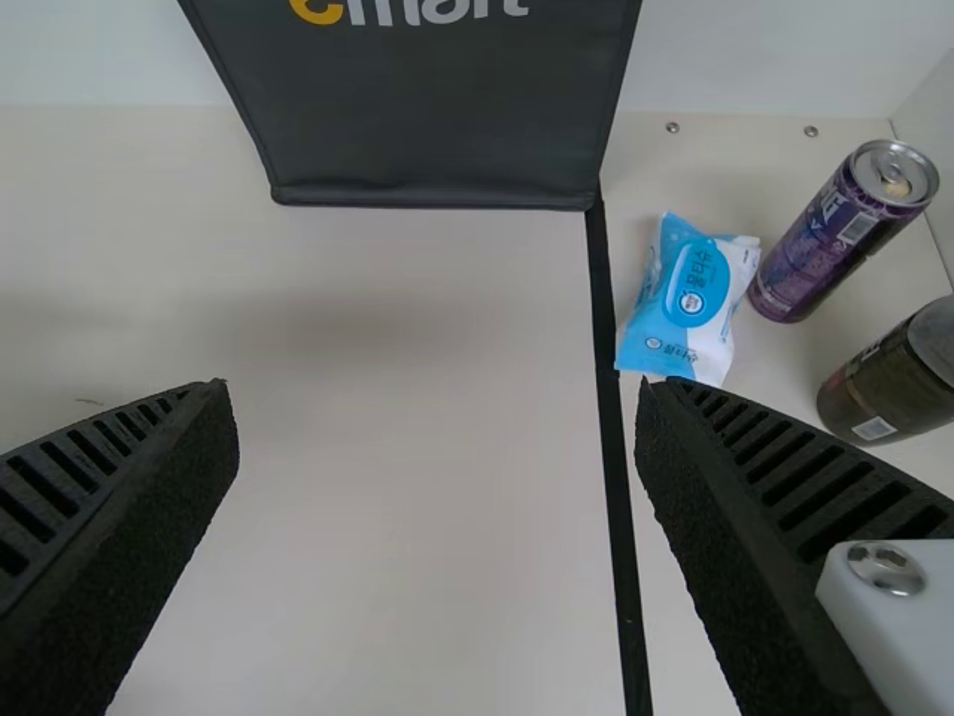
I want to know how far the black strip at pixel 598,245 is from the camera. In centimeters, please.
53.2 cm.

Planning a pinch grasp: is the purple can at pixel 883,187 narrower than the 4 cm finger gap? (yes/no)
No.

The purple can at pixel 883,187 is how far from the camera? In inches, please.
14.7 in.

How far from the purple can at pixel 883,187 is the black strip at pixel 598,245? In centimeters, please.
22.0 cm.

